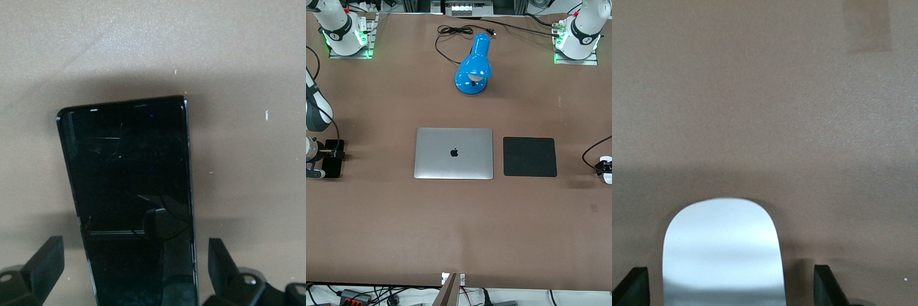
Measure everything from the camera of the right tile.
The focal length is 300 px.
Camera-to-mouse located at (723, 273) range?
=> About 14.0 centimeters.
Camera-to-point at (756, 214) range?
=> About 14.3 centimeters.
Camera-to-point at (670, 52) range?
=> About 14.5 centimeters.
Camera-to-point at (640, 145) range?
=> About 14.5 centimeters.
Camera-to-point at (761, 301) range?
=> About 14.0 centimeters.
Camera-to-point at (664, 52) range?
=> About 14.5 centimeters.
